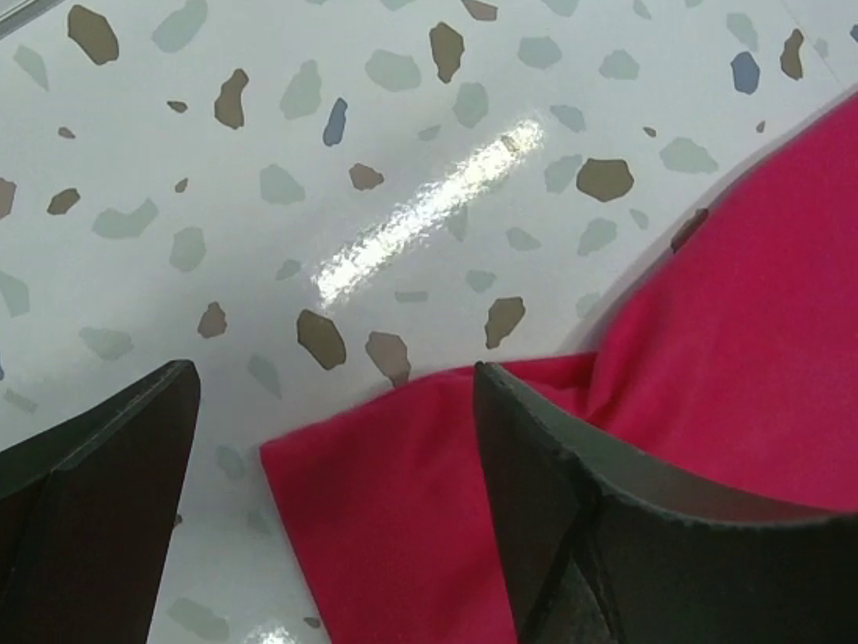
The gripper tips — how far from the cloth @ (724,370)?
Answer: 14.4 cm
